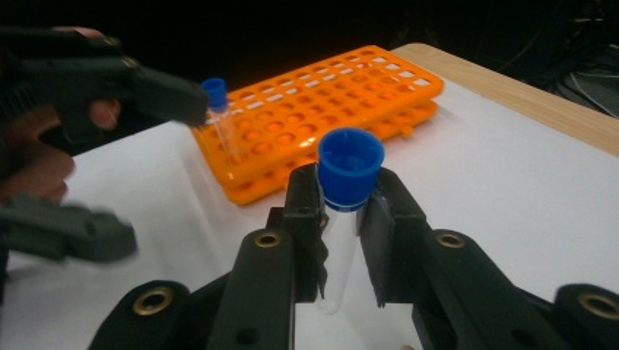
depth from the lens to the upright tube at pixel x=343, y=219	7.9 cm
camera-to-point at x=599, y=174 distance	27.5 cm
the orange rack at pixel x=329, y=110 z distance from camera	29.8 cm
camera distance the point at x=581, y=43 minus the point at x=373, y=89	105.3 cm
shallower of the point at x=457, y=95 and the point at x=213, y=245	the point at x=213, y=245
